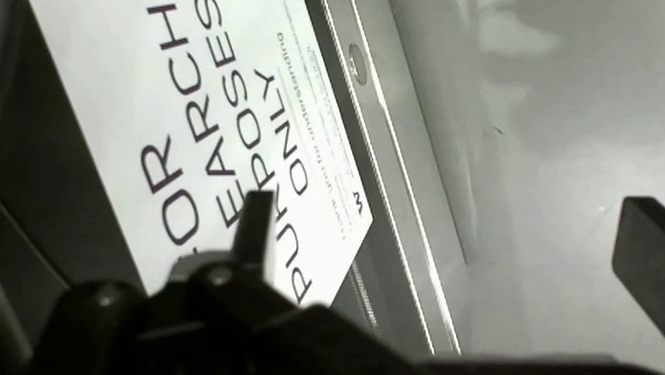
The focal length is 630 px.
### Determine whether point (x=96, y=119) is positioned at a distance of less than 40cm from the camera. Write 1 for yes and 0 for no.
1

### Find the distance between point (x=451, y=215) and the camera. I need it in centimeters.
86.9cm or so.

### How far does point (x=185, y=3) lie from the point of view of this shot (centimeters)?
Approximately 29.6cm.

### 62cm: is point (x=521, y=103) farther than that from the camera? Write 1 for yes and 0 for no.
1

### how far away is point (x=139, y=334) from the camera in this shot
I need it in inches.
I'd estimate 4.3in.

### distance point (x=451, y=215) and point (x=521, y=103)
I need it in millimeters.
It's about 179mm.

